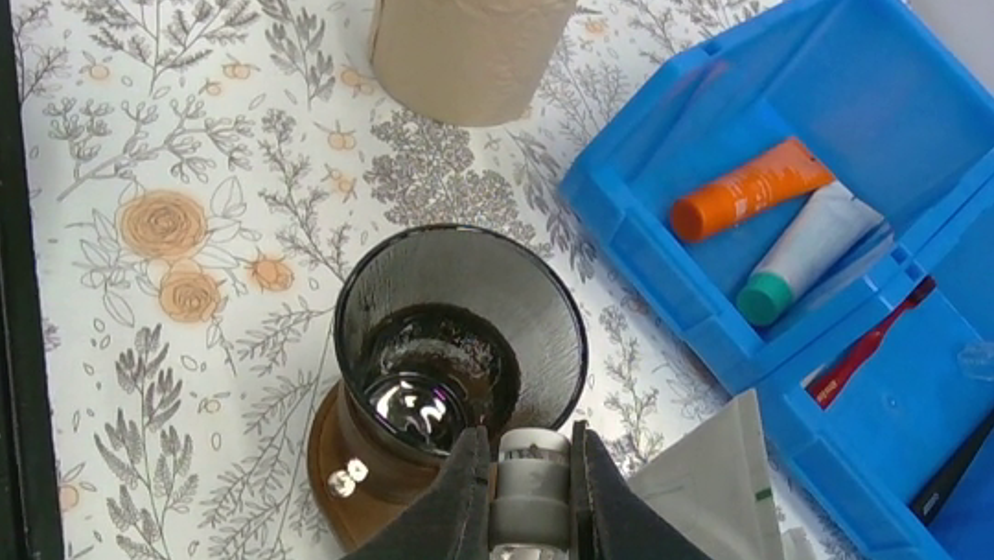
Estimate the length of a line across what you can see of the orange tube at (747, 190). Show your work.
Physical span ≈ 3.0 cm
Endpoints: (738, 169), (757, 213)
Span in the image = √((757 − 738)² + (213 − 169)²) = 48 px
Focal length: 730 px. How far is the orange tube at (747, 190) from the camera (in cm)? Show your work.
Distance from the camera = focal length × physical span ÷ span in the image = 730 × 3.0 ÷ 48 = 45.6 cm
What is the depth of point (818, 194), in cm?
49.8
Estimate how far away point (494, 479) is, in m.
0.12
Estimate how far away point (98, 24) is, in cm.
38.4
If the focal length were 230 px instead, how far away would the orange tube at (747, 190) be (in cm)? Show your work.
Distance from the camera = focal length × physical span ÷ span in the image = 230 × 3.0 ÷ 48 = 14.4 cm
